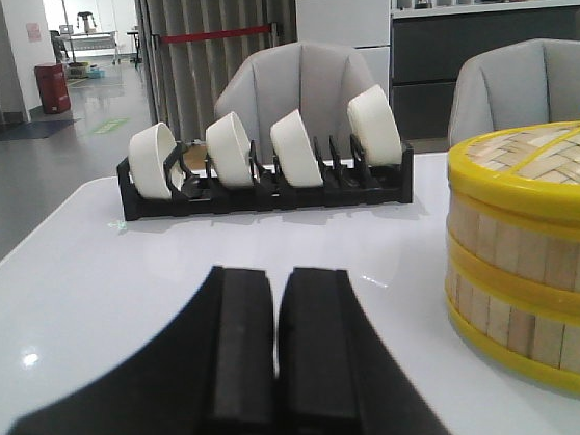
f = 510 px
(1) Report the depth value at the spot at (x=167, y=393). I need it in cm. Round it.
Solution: about 7 centimetres
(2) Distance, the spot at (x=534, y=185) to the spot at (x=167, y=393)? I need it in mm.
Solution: about 326 millimetres
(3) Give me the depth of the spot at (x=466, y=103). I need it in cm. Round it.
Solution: about 103 centimetres
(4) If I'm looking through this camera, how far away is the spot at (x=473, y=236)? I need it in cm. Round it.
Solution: about 39 centimetres
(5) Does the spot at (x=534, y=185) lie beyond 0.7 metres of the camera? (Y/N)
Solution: N
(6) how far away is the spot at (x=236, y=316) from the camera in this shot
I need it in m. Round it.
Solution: about 0.10 metres
